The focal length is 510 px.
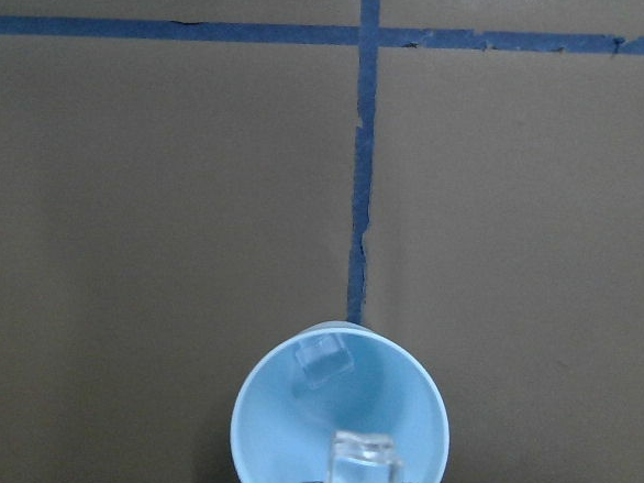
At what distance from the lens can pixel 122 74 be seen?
0.263m

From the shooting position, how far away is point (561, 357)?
260 millimetres

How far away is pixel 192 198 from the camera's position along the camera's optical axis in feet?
0.861

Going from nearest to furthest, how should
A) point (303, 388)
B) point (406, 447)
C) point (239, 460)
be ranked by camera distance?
1. point (239, 460)
2. point (406, 447)
3. point (303, 388)

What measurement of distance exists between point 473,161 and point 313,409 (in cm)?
14.9

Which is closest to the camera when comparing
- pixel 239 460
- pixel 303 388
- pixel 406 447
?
pixel 239 460

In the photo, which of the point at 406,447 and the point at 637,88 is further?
the point at 637,88

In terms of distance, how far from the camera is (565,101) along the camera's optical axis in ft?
0.852

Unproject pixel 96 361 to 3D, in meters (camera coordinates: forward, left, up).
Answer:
(0.263, 0.118, -0.062)

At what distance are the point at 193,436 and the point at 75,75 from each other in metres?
0.197

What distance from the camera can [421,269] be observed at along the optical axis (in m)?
0.261

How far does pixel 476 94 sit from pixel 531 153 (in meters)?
0.041

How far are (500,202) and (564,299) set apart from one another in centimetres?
5.9

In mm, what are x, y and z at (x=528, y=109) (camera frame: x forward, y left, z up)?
(260, -105, 67)

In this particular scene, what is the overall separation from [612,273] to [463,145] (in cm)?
10.0

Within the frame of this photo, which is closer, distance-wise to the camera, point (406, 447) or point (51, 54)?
point (406, 447)

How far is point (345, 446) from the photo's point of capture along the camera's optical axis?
0.519ft

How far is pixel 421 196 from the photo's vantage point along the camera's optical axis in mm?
261

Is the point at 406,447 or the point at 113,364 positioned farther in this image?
the point at 113,364

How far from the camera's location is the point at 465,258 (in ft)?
0.855

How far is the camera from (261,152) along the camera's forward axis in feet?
0.859

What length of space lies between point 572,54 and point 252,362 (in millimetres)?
227

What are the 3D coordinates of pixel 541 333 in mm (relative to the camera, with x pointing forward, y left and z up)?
(260, -111, -47)
